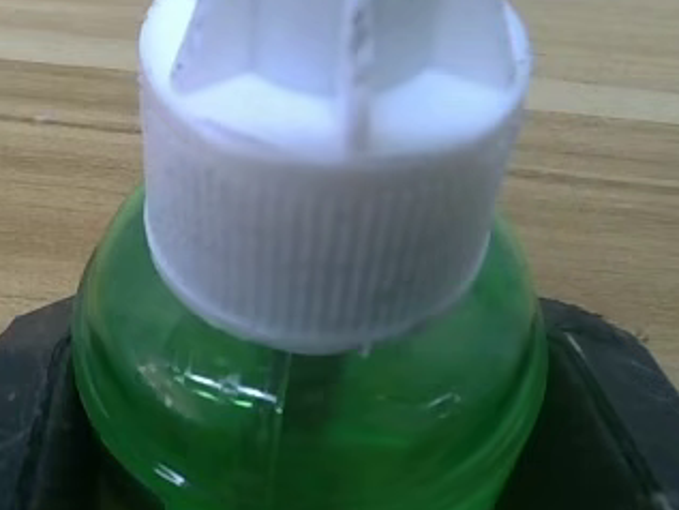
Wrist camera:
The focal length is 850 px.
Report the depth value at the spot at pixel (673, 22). 17.0 cm
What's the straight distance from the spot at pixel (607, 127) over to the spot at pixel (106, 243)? 9.6 cm
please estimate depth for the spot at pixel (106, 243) 7.1 cm
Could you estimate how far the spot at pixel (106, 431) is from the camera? 6.9 cm
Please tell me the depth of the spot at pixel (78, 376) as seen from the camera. 7.1 cm
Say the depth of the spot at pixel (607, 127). 14.2 cm
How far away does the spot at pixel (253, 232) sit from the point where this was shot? 5.5 cm
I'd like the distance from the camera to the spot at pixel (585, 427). 7.1 cm
